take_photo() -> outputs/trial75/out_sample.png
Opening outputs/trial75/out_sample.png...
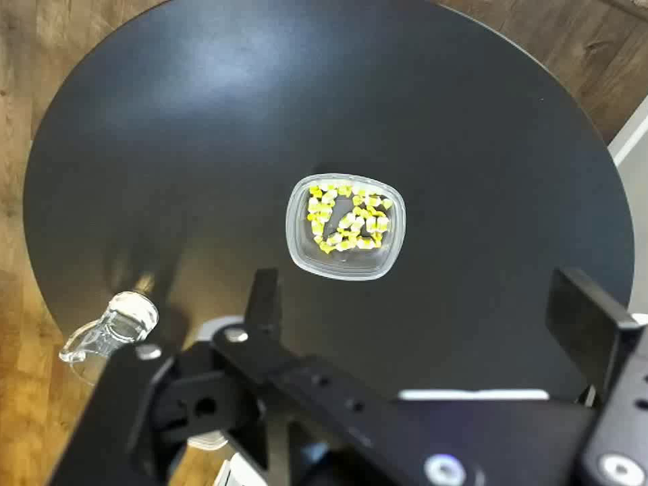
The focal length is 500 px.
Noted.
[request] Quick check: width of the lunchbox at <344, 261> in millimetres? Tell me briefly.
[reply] The real-world width of the lunchbox at <344, 261> is close to 178 millimetres.
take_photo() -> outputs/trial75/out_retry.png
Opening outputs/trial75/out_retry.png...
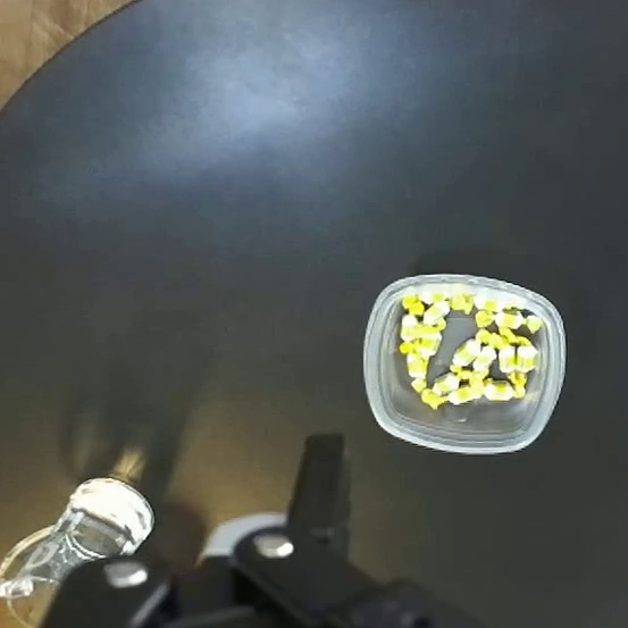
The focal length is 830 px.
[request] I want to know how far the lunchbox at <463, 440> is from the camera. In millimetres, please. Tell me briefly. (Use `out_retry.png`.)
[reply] The estimated depth of the lunchbox at <463, 440> from the camera is 795 millimetres.
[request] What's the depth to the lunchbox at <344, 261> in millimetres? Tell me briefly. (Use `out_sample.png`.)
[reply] The lunchbox at <344, 261> is at a depth of 804 millimetres.
